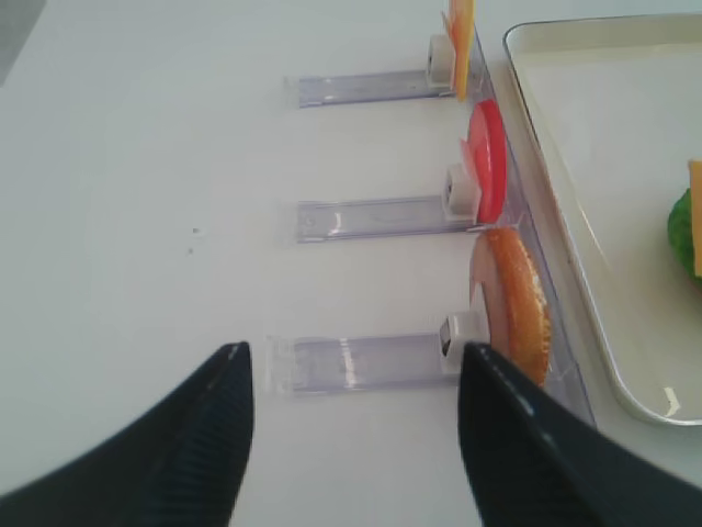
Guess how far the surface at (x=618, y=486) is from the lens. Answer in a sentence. The distance between the lens and the surface at (x=618, y=486) is 6.6cm.
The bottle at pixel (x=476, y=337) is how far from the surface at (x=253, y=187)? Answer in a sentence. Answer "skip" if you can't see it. skip
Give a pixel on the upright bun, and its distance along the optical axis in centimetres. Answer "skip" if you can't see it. (x=516, y=302), 24.4cm
